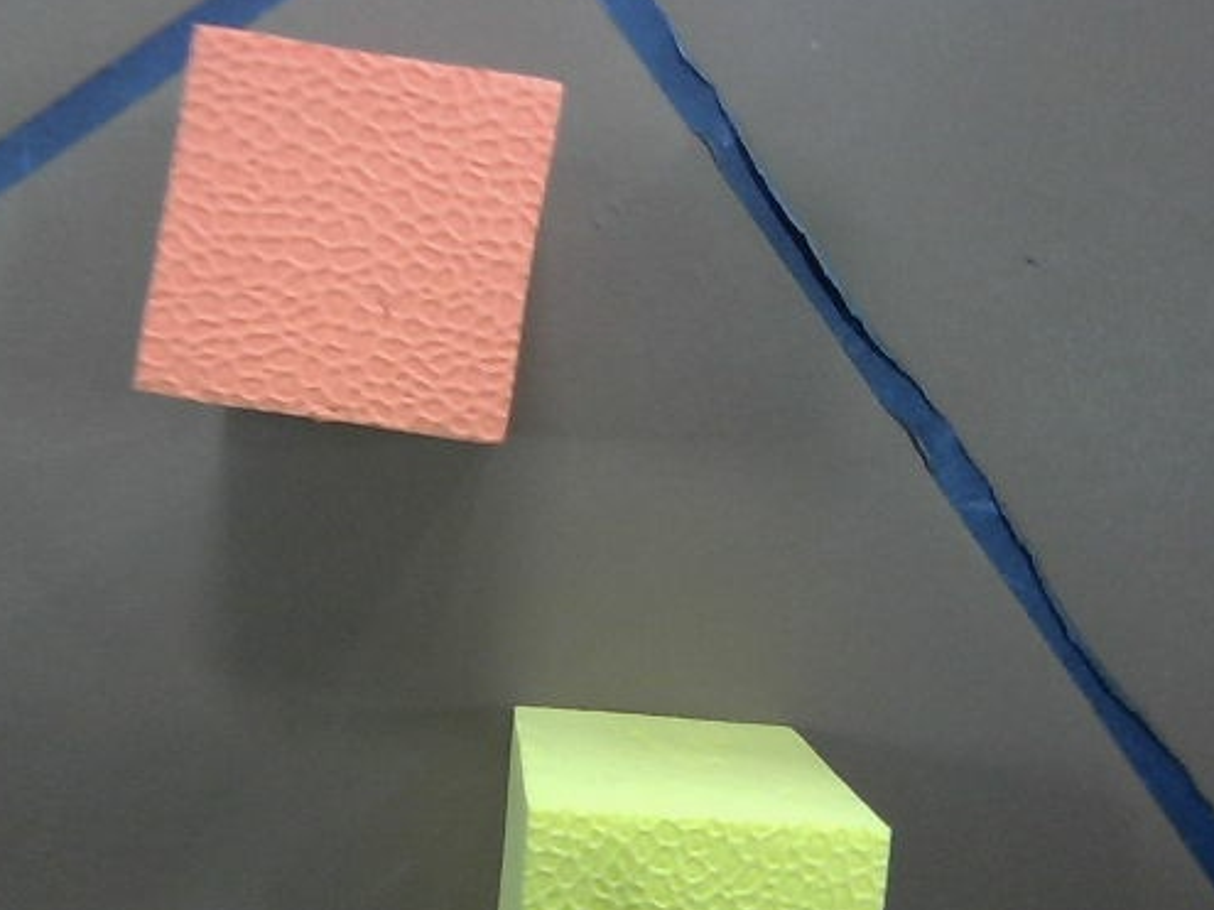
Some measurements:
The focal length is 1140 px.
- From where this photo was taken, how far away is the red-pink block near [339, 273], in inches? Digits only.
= 7.1
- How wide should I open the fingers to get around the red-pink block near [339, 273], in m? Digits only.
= 0.058
